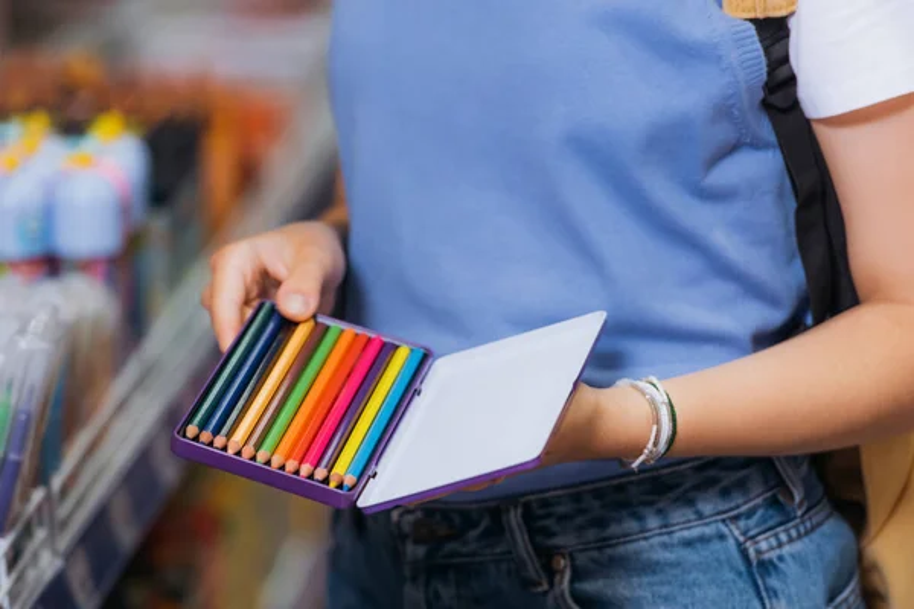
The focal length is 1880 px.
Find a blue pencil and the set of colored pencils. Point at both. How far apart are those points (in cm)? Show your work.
Blue pencil: pixel (383, 419), depth: about 95.5 cm
Set of colored pencils: pixel (303, 398), depth: about 97.7 cm
Gap in the image plane: about 4.3 cm
Depth gap = 97.7 - 95.5 = 2.2 cm
Distance = sqrt(gap in the image plane^2 + depth gap^2) = sqrt(4.3^2 + 2.2^2) = 4.8 cm
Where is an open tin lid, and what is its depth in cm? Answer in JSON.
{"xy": [482, 414], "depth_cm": 90.1}
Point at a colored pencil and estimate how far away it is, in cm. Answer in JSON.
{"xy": [369, 414], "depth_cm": 96.5}
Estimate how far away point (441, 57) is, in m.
1.00
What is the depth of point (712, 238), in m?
0.97
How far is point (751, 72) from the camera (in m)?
0.94
